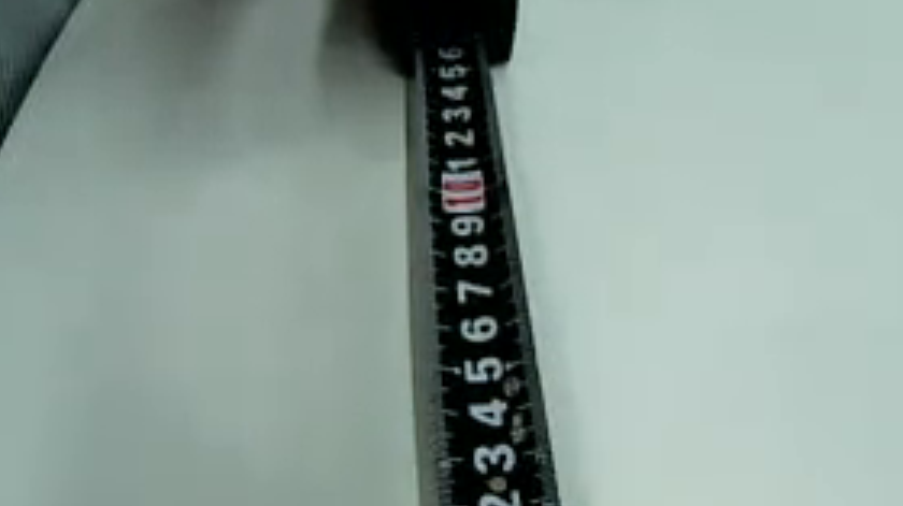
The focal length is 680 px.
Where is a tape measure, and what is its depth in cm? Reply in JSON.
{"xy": [495, 504], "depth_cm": 11.4}
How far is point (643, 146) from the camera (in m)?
0.20
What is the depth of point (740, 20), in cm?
23.9
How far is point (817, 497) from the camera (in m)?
0.14
